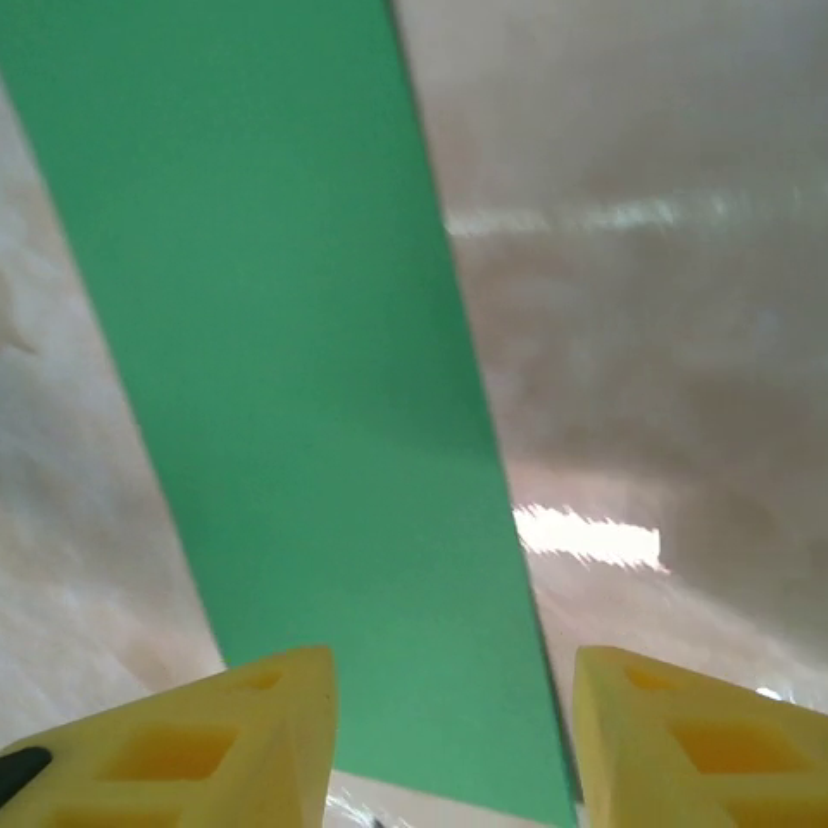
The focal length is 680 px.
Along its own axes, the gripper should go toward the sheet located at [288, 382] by 3.3 centimetres to the left and 2.1 centimetres up.
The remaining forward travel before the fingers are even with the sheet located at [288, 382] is 5.5 centimetres.
